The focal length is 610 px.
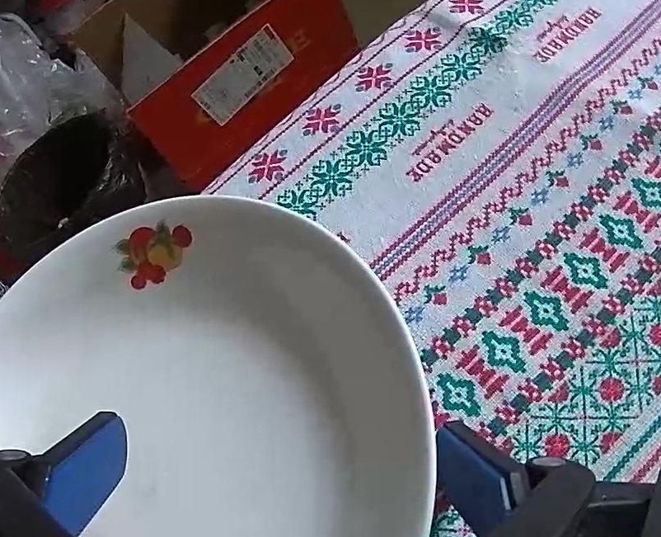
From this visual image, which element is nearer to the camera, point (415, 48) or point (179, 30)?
point (415, 48)

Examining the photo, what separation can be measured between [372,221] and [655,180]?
0.10 m

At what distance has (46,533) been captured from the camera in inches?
2.59

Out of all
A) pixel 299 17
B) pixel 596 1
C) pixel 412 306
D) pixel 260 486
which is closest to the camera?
pixel 260 486

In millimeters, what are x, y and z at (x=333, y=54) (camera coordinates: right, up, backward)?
(7, 284, -783)

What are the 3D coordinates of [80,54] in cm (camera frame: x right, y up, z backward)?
(-40.6, 35.8, -91.1)

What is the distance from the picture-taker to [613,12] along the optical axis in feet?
0.71

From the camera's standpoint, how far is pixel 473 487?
0.362 ft

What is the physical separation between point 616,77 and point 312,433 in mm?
165

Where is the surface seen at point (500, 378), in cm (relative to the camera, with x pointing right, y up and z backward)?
(4.8, -3.0, -16.7)

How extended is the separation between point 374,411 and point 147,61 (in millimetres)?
799

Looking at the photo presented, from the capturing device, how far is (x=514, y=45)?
225mm

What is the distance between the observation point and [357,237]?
208mm

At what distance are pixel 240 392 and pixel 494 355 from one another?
2.87 inches

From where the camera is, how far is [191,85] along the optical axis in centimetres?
69.3

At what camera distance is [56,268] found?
0.629ft

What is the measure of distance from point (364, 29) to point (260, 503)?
1.15m

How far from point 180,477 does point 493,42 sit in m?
0.20

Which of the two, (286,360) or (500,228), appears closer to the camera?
(286,360)

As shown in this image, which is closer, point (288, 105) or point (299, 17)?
point (299, 17)

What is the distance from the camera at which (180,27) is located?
0.94 m

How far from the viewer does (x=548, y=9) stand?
0.23 meters

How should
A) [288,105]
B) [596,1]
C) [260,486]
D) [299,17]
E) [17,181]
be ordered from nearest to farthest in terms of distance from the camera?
[260,486] < [596,1] < [299,17] < [288,105] < [17,181]
